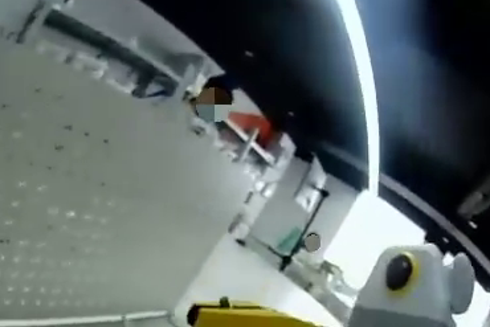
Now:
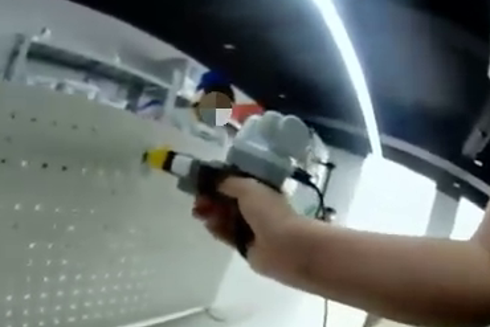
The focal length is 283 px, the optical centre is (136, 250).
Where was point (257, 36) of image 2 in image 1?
[280, 50]
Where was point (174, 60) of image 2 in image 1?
[191, 55]
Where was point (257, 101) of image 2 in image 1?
[264, 113]
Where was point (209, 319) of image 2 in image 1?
[169, 326]
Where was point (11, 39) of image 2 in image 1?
[32, 3]
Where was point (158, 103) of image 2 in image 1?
[165, 94]
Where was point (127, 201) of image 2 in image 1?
[102, 188]
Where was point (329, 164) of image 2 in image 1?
[323, 191]
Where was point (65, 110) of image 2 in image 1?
[51, 77]
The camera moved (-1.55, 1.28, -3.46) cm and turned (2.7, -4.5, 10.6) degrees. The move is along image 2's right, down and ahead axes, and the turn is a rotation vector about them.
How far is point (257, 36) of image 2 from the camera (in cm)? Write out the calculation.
Match in image 1: (280, 50)
Lens distortion: too large to triangulate
Estimated depth ≈ 229.1 cm
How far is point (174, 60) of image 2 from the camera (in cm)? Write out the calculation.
Match in image 1: (191, 55)
Lens distortion: too large to triangulate
Estimated depth ≈ 265.7 cm
